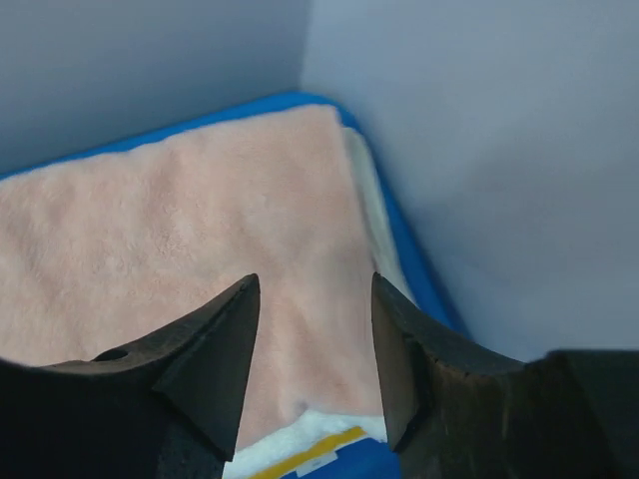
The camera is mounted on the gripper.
### How much do the fingers need to go left or right to get in line with the pink towel located at (121, 241)?
left 11.5 cm

### Robot, how far forward along the gripper's axis is the pink towel located at (121, 241) from your fingertips?
~6.1 cm

### The distance from the gripper fingertips to the white tag located at (314, 464) is what?
~18.8 cm

